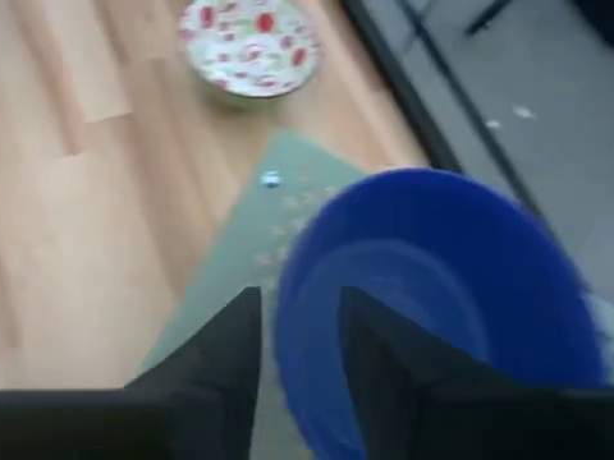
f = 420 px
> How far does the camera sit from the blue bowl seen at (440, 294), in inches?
7.9 inches
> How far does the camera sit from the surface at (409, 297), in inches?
7.8 inches
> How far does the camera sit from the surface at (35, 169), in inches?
12.3 inches
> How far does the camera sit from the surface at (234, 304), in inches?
3.5 inches
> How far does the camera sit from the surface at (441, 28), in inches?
74.5 inches
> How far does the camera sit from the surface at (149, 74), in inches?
14.6 inches
